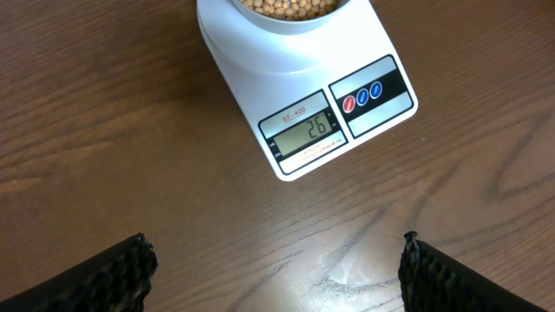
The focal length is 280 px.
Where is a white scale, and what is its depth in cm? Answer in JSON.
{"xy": [318, 82], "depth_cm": 25.5}
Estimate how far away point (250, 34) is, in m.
0.238
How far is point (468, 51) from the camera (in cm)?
28.6
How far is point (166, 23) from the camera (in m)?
0.272
